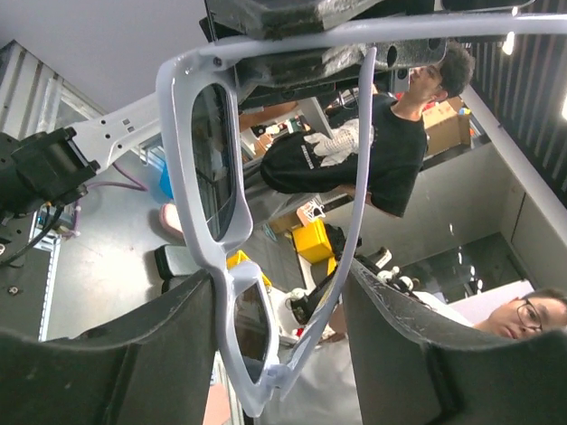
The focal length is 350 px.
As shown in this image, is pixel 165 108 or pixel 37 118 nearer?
pixel 165 108

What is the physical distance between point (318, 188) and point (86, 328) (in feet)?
3.653

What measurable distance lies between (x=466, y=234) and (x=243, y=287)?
15.612 feet

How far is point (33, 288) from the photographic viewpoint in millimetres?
463

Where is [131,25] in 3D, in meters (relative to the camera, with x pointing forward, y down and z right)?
(0.633, -0.336, -0.273)

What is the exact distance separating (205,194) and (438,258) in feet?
15.975

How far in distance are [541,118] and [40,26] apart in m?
4.114

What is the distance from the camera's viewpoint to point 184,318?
89 millimetres

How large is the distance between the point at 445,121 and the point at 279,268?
2.208 meters

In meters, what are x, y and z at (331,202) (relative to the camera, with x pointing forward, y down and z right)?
(3.952, -0.116, 0.536)

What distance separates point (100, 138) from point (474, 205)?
4.462 metres

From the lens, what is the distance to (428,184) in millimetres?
4038

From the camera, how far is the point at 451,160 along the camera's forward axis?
3899mm

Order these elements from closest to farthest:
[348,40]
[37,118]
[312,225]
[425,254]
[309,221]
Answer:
[348,40], [37,118], [309,221], [312,225], [425,254]

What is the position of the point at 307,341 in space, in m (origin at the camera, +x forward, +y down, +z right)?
(0.145, 0.053, 0.010)

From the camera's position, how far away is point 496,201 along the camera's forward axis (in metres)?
4.105

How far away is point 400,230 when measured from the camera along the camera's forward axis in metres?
4.313

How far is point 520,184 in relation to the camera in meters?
3.754

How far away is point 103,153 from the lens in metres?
0.448

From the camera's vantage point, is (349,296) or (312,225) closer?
(349,296)

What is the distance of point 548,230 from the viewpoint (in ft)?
11.690

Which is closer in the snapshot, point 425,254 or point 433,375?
point 433,375

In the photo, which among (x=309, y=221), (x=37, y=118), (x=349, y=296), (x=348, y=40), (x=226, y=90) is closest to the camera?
(x=348, y=40)
